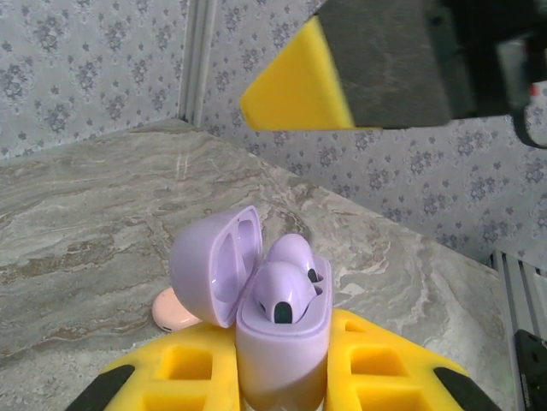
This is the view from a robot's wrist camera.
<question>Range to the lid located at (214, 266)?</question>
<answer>~0.069 meters</answer>
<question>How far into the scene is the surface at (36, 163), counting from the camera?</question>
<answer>~0.492 meters</answer>
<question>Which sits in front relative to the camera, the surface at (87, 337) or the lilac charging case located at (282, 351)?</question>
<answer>the lilac charging case located at (282, 351)</answer>
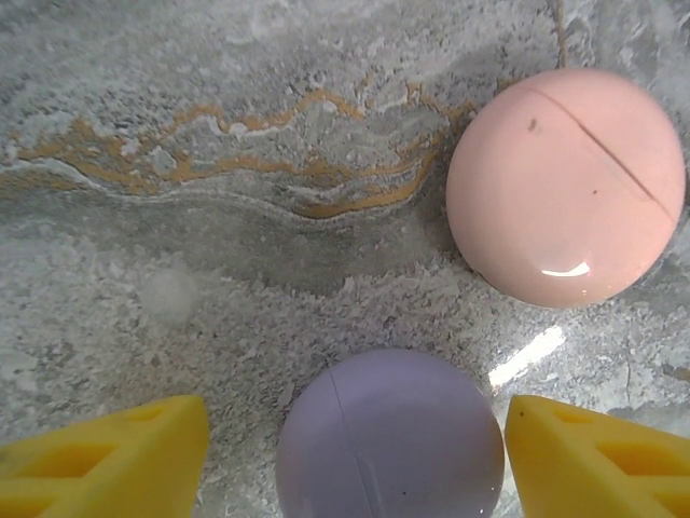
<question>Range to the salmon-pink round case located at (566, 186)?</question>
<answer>~0.080 meters</answer>
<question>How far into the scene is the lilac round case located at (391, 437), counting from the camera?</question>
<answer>~0.081 meters</answer>
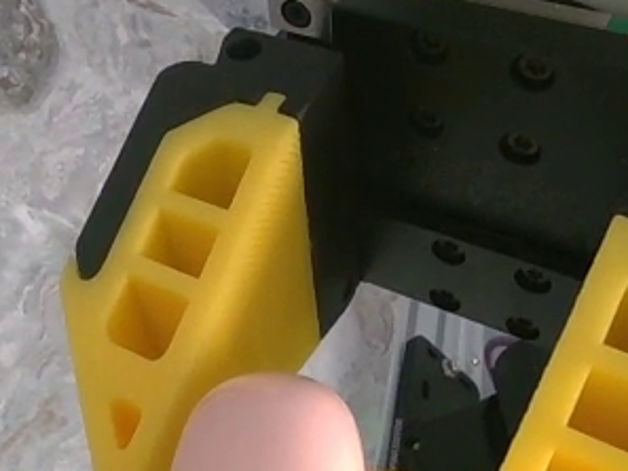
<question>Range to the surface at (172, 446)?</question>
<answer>~0.109 meters</answer>
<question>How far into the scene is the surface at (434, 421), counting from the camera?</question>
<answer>~0.528 meters</answer>
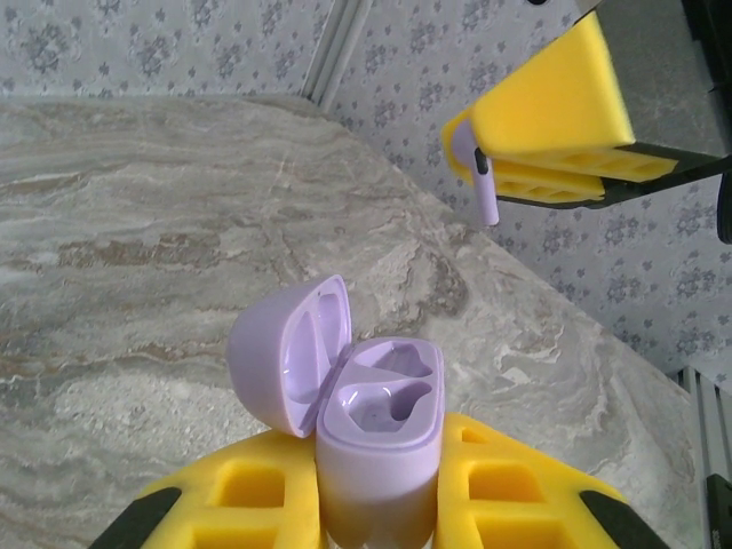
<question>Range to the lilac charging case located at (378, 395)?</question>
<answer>~0.081 meters</answer>
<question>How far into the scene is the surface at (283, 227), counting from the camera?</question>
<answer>~0.449 meters</answer>
